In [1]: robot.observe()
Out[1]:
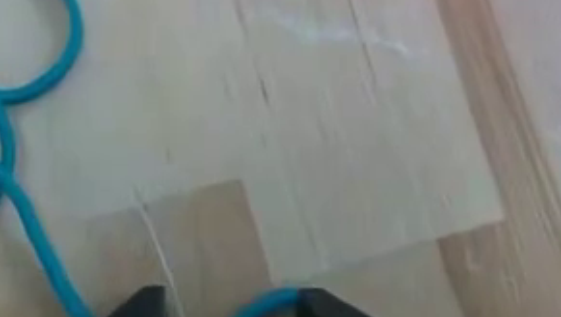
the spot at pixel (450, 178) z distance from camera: 4.7 inches
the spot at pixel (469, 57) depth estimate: 4.8 inches
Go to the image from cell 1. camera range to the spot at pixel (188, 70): 4.5 inches
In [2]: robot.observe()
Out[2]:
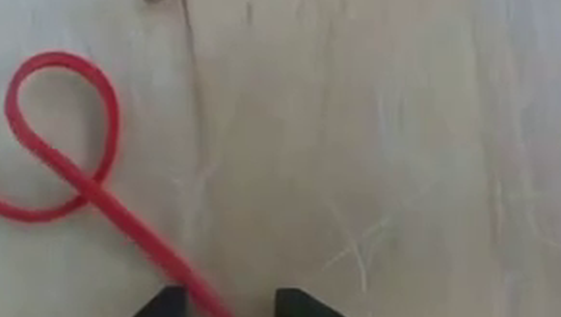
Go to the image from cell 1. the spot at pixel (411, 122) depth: 4.7 inches
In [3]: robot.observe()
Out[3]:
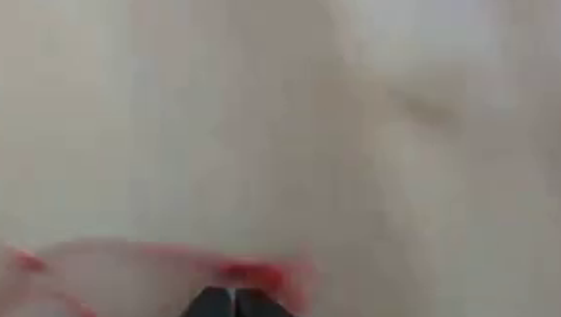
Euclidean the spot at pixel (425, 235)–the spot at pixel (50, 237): 2.7 inches
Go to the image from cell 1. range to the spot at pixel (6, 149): 4.2 inches
